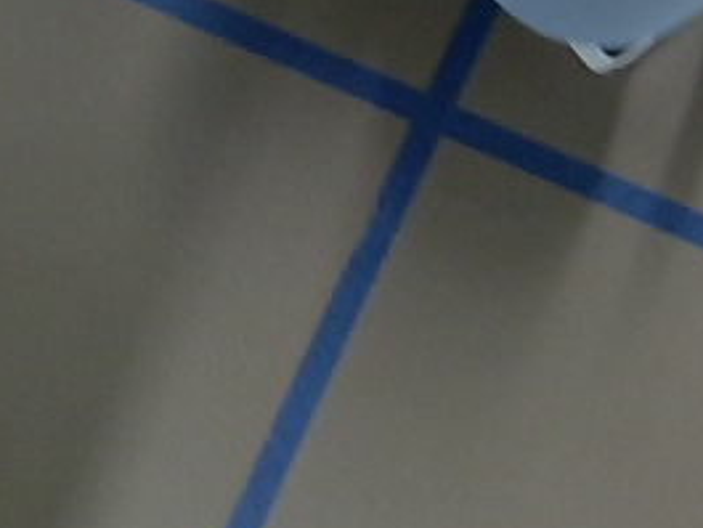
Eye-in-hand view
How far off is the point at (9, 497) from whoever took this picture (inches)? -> 13.7 in.
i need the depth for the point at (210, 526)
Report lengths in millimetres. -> Estimated at 355 mm.
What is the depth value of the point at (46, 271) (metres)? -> Roughly 0.346 m.
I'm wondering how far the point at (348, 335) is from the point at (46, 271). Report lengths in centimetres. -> roughly 8.9 cm
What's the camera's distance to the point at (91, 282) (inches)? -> 13.7 in from the camera.
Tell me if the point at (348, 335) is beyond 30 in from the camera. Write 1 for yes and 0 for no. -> 0
